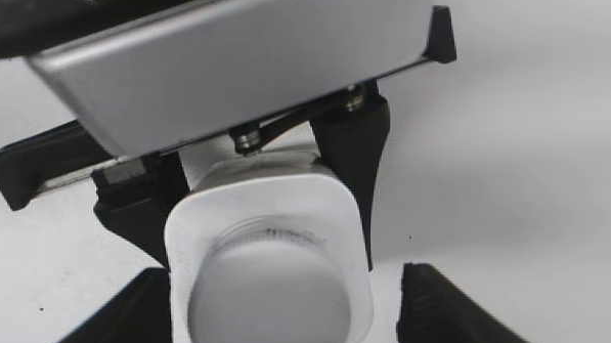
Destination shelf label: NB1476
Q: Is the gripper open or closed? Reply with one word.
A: Open
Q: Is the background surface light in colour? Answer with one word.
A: Yes
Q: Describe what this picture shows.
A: A white container with a rounded square body and a round, ridged lid stands on a pale surface, seen from above. Black and grey gripper parts cross the top of the view, and two blurry dark fingertips show at the bottom edge.
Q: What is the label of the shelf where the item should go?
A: The shelf label is NB1476.
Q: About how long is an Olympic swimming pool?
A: 50 metres
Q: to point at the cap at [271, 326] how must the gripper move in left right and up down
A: Left: 4 millimetres / down: 3 millimetres.
